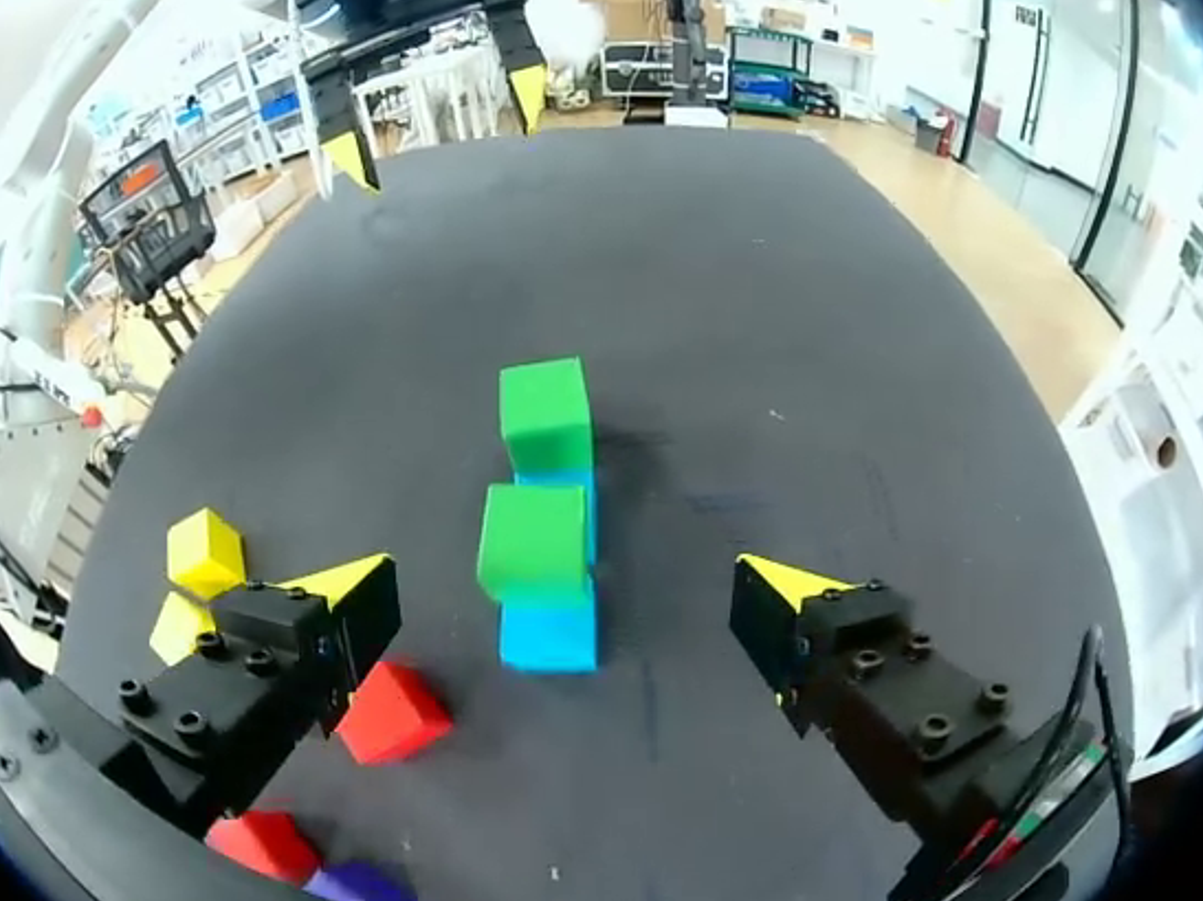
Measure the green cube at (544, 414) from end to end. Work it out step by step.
Physical span ≈ 3.9 cm
Edges: (537, 364), (552, 471)
Span in pixels = √((552 - 537)² + (471 - 364)²) = 108 px
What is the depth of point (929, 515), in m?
0.169
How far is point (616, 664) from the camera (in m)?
0.149
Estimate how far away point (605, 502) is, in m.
0.195
